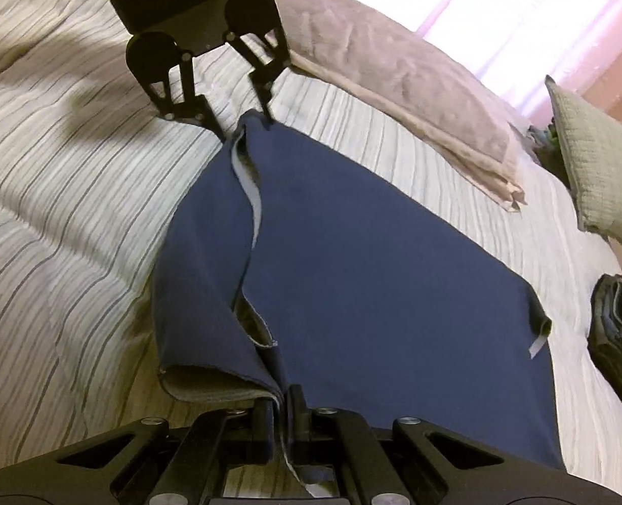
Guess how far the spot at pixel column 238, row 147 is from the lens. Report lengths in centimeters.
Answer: 31.3
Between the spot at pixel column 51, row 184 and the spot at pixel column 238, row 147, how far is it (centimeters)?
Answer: 15.6
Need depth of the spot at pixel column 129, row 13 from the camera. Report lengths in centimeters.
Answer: 20.9
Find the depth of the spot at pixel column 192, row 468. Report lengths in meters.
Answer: 0.062
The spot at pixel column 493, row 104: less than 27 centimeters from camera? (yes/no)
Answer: no
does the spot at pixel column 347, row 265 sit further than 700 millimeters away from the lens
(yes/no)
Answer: no
